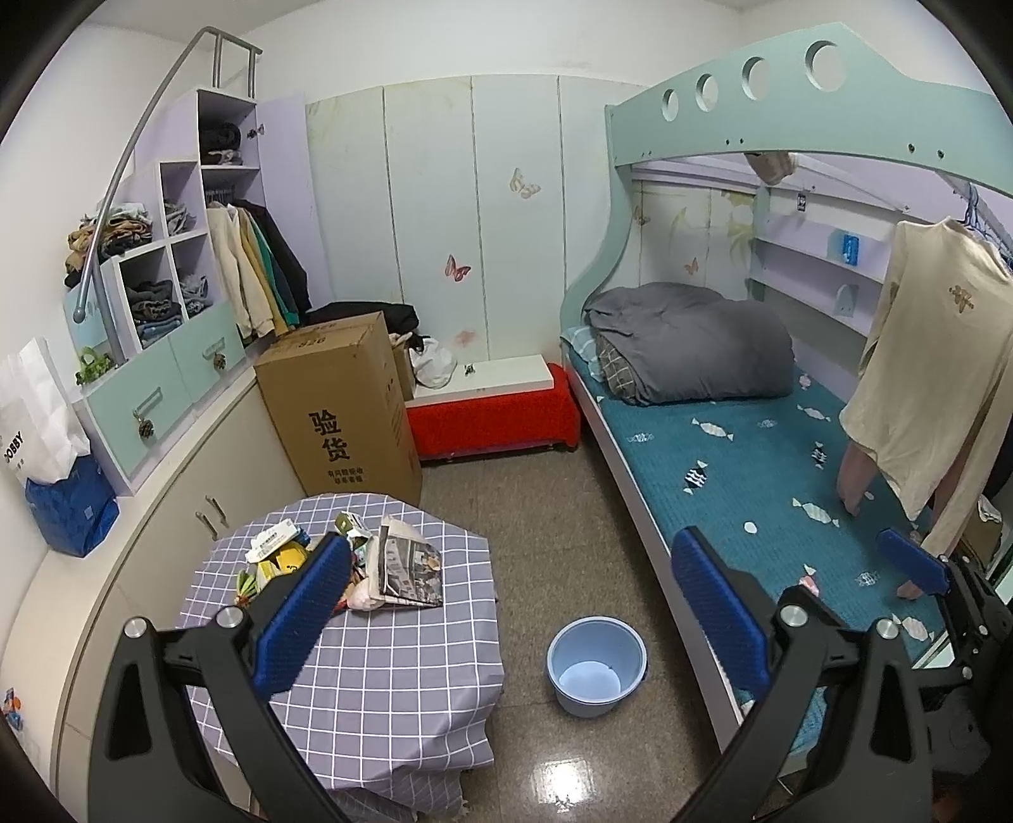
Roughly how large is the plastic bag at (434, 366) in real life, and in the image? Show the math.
Actual span ≈ 19.0 cm
Edges: (422, 351), (447, 383)
Apparent span = √((447 - 422)² + (383 - 351)²) = 41 px
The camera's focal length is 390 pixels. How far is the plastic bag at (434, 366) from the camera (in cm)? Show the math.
Depth = focal length × actual span / apparent span = 390 × 19.0 / 41 = 180.7 cm
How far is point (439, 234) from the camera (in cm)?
164.8
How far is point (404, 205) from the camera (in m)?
1.550
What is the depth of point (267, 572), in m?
0.490
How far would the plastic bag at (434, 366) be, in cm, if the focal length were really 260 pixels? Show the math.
Depth = focal length × actual span / apparent span = 260 × 19.0 / 41 = 120.5 cm
